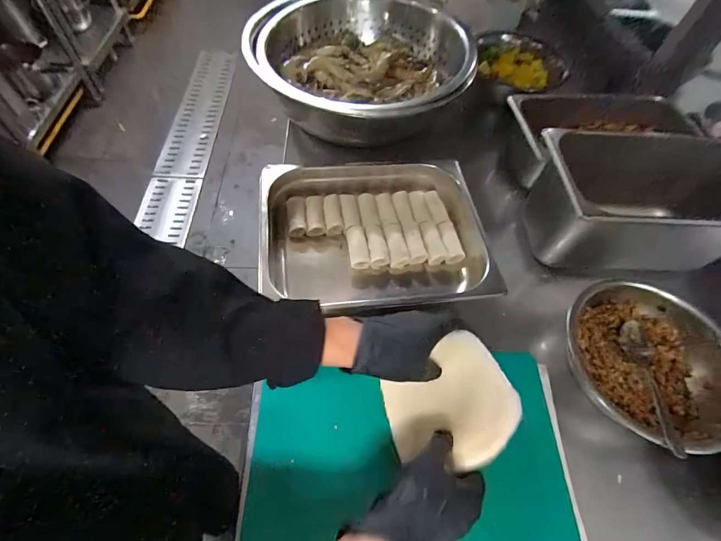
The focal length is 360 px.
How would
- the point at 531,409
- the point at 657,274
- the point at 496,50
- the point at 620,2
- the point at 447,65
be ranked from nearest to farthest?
the point at 531,409
the point at 657,274
the point at 447,65
the point at 496,50
the point at 620,2

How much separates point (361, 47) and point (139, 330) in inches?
29.49

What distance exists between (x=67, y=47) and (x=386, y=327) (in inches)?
93.56

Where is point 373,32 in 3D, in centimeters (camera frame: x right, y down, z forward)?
(2.9, -53.6, 81.0)

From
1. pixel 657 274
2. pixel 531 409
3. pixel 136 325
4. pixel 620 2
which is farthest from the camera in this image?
pixel 620 2

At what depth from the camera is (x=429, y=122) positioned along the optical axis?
0.623m

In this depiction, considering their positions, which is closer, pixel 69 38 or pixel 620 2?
pixel 620 2

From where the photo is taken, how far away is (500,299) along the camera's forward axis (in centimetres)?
64.2

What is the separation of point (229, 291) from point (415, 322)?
0.622 ft

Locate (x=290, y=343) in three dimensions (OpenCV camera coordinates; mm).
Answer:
(-67, 70, 344)

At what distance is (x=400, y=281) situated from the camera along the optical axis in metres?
0.558

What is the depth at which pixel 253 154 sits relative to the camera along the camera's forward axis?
1846 millimetres

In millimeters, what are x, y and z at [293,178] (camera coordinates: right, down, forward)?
(-107, -147, 576)

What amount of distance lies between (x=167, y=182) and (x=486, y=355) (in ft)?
5.838

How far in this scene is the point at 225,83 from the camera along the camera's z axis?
225.1 cm

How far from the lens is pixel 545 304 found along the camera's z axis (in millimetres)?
619

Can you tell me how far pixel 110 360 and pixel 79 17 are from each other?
251.8cm

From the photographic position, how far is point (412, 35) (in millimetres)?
784

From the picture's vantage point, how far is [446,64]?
76.2cm

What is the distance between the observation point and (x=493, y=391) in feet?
1.368

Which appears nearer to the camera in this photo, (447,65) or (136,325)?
(136,325)

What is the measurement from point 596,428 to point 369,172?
493mm

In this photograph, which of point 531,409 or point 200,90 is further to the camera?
point 200,90
